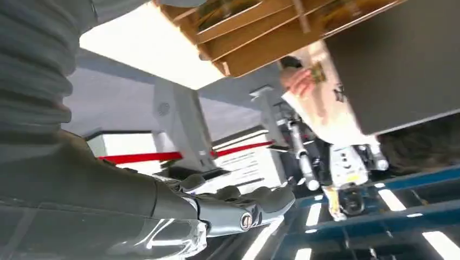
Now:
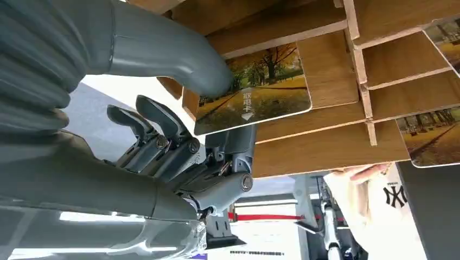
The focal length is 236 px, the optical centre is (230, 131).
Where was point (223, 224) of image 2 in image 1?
[207, 161]
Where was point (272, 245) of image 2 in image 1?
[253, 172]
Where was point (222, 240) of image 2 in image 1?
[210, 173]
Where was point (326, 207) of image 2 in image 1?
[292, 124]
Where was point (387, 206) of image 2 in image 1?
[338, 103]
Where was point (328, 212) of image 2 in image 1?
[294, 128]
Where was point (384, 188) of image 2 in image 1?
[333, 89]
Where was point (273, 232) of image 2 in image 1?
[251, 163]
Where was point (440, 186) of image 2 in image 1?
[350, 50]
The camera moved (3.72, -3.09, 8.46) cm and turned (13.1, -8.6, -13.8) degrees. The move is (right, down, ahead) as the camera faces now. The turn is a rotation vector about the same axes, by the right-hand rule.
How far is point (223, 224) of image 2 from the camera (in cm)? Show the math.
In image 1: (207, 161)
Lens distortion: small
With the camera's turn undone = (207, 161) rotated by (-13.1, 8.6, 13.8) degrees = (228, 215)
Shift in y = 215 - 224 = -9 px, too small to triangulate
Depth ≈ 135.3 cm
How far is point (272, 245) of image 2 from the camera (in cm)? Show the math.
In image 1: (253, 172)
Lens distortion: small
With the camera's turn undone = (253, 172) rotated by (-13.1, 8.6, 13.8) degrees = (274, 242)
Shift in y = 242 - 245 = -3 px, too small to triangulate
Depth ≈ 717.1 cm
